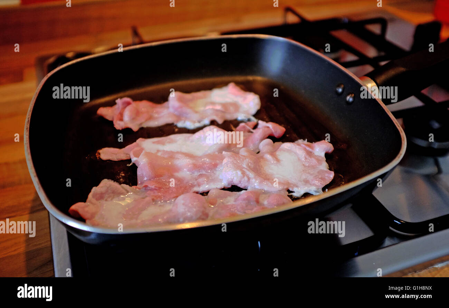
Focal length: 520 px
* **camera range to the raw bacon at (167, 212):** 0.369 meters
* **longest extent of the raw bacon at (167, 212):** 0.157 meters
